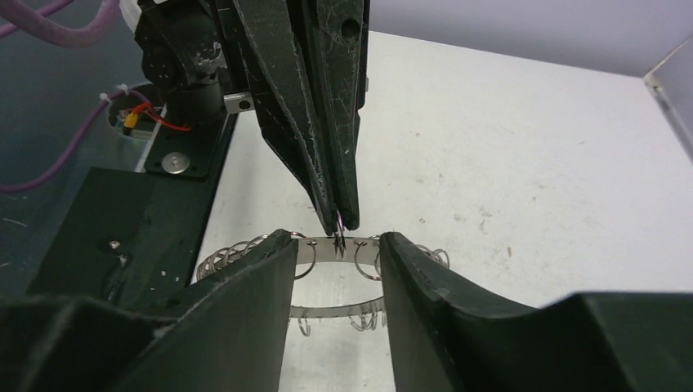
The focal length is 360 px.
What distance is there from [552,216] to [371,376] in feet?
1.03

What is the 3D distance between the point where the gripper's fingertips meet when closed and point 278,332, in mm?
45

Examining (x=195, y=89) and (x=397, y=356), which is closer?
(x=397, y=356)

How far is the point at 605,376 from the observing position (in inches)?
1.26

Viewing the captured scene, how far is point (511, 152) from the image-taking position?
509 mm

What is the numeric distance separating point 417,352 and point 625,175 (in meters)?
0.59

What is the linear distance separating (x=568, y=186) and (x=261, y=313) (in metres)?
0.52

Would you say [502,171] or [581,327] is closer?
[581,327]

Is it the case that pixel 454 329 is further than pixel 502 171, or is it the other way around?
pixel 502 171

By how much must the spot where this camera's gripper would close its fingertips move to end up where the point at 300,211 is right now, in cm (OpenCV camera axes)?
(-4.6, 0.1, 25.3)

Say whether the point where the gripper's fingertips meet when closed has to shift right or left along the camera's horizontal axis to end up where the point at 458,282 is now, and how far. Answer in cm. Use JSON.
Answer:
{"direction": "right", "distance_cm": 3.2}

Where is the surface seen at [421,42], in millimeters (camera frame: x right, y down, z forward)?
(135, -267, 618)

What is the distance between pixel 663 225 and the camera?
479 millimetres

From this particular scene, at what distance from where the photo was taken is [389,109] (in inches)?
20.29

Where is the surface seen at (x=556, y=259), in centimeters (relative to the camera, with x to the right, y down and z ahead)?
(25.6, 7.7, 42.3)

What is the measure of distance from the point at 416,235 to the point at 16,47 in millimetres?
566

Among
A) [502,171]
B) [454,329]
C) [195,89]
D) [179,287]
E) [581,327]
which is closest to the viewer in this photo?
[581,327]

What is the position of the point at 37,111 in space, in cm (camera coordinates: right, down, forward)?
(-36.3, -9.9, 41.4)

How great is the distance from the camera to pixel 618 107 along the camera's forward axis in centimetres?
60.8

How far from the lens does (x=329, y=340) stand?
33.5 centimetres

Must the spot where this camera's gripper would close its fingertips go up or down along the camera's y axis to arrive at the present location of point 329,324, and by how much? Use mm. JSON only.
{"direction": "down", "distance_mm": 107}

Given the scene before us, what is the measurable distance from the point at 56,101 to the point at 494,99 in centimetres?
60.7

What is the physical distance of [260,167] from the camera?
1.399 ft

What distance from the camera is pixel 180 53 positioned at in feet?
1.06

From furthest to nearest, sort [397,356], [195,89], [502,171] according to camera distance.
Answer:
[502,171] → [195,89] → [397,356]

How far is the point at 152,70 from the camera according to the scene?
35.3 centimetres

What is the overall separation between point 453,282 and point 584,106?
0.66m
